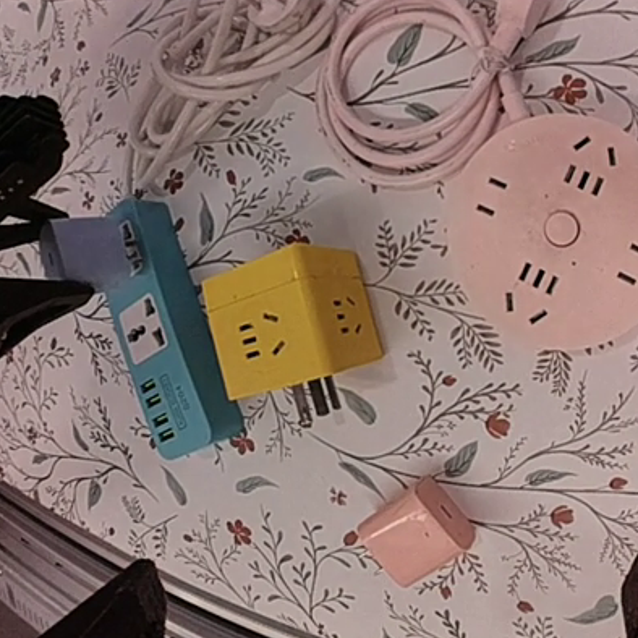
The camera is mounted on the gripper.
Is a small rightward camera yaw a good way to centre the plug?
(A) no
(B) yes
(A) no
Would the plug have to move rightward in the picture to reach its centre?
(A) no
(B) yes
(B) yes
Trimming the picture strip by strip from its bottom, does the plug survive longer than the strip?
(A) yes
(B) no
(A) yes
